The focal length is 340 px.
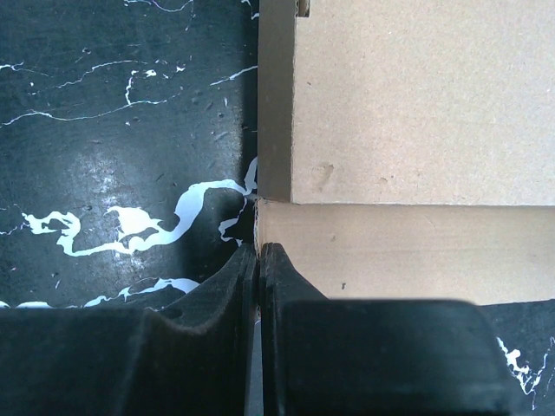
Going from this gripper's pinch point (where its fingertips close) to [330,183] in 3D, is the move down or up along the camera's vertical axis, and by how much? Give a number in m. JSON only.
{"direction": "up", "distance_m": 0.026}

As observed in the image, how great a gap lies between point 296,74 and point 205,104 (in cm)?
7.4

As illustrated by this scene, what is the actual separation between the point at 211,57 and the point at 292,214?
8.5 centimetres

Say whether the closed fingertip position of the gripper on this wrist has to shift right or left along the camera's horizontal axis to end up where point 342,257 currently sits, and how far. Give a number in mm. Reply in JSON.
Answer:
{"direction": "right", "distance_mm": 41}

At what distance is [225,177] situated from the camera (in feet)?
0.554

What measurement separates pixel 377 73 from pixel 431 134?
0.093 feet

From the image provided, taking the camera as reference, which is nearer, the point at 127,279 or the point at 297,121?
the point at 297,121

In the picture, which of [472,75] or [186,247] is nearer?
[472,75]

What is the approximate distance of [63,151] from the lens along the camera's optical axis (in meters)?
0.151

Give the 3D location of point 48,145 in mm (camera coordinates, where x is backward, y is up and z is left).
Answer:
(-150, 29, 102)

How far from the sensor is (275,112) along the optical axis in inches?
5.03

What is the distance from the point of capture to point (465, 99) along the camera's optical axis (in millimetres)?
118

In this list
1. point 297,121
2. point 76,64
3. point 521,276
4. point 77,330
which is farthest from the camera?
point 521,276

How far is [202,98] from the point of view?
163 millimetres

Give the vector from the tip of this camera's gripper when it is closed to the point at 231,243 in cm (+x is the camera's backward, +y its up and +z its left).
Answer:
(-2.3, 0.1, 1.5)

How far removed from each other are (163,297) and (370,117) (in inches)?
4.96

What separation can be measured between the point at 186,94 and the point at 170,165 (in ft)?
0.112

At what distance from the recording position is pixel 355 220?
0.570ft

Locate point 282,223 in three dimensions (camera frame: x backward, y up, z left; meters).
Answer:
(-0.168, -0.006, -0.002)

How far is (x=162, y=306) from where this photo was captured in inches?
6.56

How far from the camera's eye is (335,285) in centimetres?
17.9

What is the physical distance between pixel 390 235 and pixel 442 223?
0.028m

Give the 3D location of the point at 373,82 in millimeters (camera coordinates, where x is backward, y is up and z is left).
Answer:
(-109, 41, -31)

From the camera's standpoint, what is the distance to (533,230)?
0.178 meters

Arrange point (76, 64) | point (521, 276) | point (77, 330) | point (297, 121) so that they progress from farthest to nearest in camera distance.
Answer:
point (521, 276) > point (76, 64) > point (297, 121) > point (77, 330)

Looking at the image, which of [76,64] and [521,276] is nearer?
[76,64]

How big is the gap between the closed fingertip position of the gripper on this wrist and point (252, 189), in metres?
0.037
